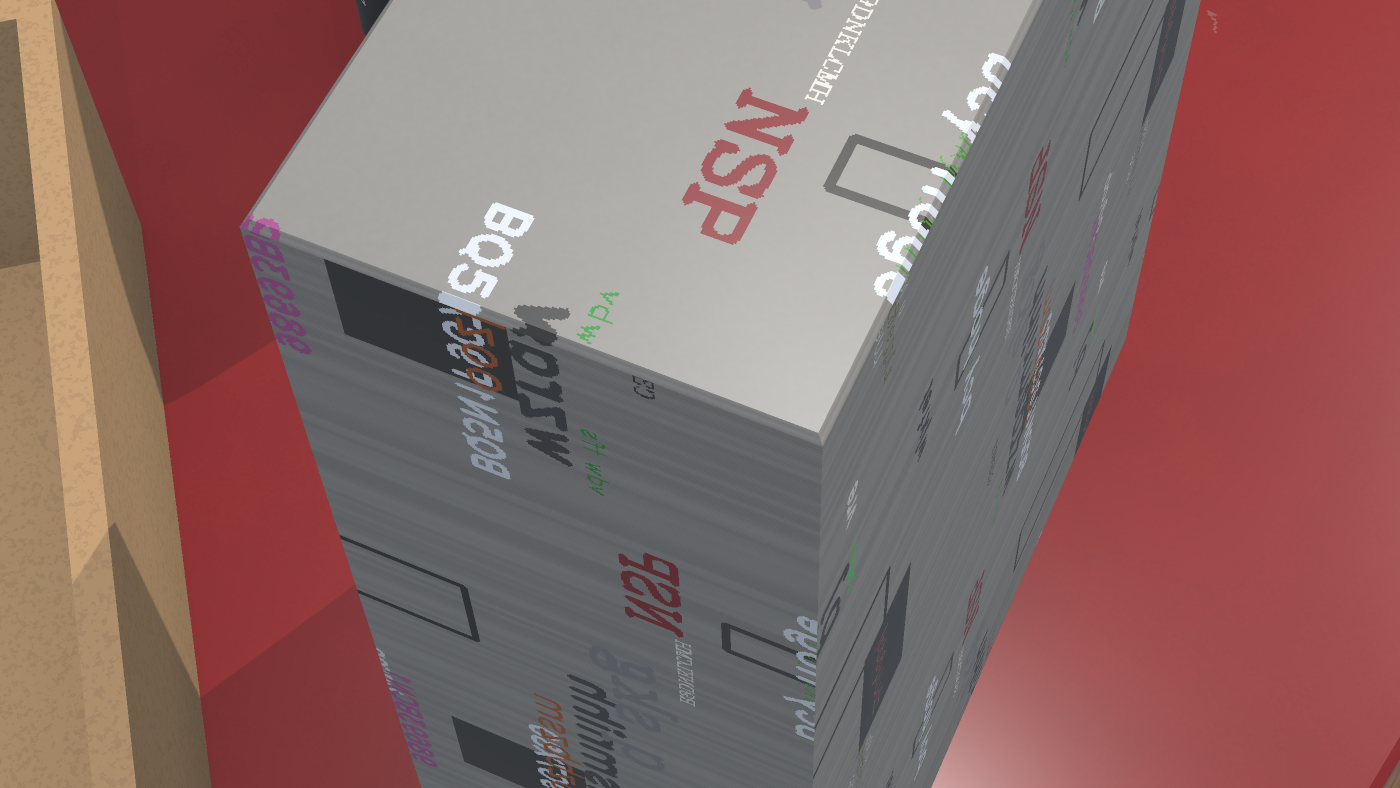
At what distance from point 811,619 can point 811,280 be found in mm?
42

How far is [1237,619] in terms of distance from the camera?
1.505ft

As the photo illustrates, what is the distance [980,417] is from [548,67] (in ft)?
0.320

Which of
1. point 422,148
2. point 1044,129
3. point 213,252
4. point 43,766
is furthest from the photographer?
point 213,252

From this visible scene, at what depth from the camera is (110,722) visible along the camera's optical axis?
372 millimetres

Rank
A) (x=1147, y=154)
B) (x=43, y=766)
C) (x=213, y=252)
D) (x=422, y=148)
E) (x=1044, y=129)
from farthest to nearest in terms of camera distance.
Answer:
1. (x=213, y=252)
2. (x=43, y=766)
3. (x=1147, y=154)
4. (x=1044, y=129)
5. (x=422, y=148)

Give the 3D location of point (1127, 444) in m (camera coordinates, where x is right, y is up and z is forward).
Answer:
(0.082, -0.010, 0.478)

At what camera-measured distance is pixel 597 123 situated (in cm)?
25.3

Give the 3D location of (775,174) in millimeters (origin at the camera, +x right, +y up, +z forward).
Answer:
(8, 22, 249)

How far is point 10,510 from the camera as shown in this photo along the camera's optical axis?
1.556ft

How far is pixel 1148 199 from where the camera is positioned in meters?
0.435

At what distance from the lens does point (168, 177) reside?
517 millimetres

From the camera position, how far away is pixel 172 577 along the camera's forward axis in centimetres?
45.2

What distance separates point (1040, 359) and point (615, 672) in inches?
3.88

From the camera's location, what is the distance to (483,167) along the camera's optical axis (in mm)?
251

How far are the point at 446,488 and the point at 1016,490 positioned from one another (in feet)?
0.479

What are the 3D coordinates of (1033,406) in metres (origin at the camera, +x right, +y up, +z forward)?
(0.051, -0.002, 0.383)

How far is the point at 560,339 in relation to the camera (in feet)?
0.788

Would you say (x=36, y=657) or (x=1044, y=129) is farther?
(x=36, y=657)

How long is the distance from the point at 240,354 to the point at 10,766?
0.309ft

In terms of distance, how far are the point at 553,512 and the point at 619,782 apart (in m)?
0.074

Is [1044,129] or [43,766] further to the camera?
[43,766]

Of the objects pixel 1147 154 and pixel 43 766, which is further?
pixel 43 766
